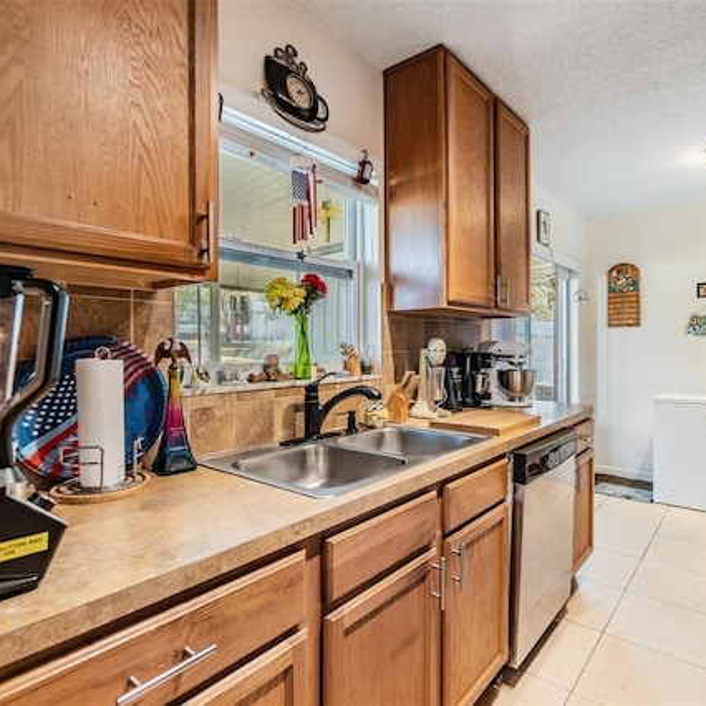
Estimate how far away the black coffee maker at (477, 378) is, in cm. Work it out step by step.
Edge pixels: (473, 349), (473, 407)
True size ≈ 31.0 cm
Apparent size = 407 - 349 = 58 px
Focal length ≈ 450 px
Depth = focal length × true size / apparent size = 450 × 31.0 / 58 = 240.5 cm
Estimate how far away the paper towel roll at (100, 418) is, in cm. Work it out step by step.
Edge pixels: (98, 348), (102, 490)
True size ≈ 30.8 cm
Apparent size = √((102 - 98)² + (490 - 348)²) = 142 px
Depth = focal length × true size / apparent size = 450 × 30.8 / 142 = 97.6 cm
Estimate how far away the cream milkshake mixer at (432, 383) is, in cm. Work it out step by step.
Edge pixels: (431, 338), (435, 419)
True size ≈ 36.8 cm
Apparent size = √((435 - 431)² + (419 - 338)²) = 81 px
Depth = focal length × true size / apparent size = 450 × 36.8 / 81 = 204.4 cm
